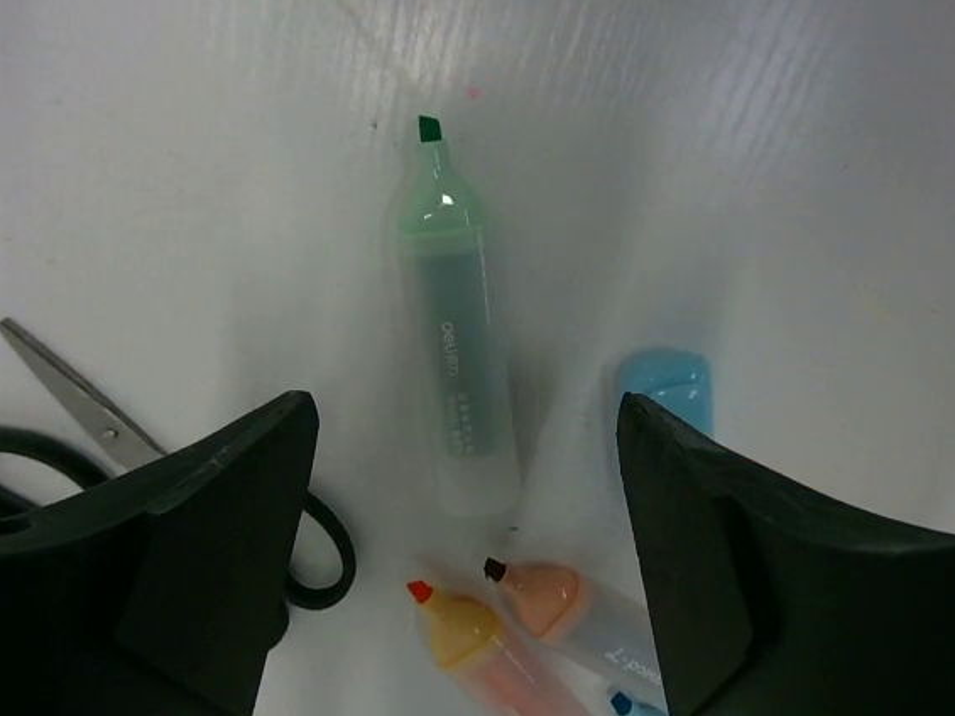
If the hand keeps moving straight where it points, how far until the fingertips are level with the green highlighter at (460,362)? ~0.7 in
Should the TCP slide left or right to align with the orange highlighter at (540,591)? Right
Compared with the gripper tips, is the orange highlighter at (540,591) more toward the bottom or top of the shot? Bottom
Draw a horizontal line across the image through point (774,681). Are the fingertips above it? Yes
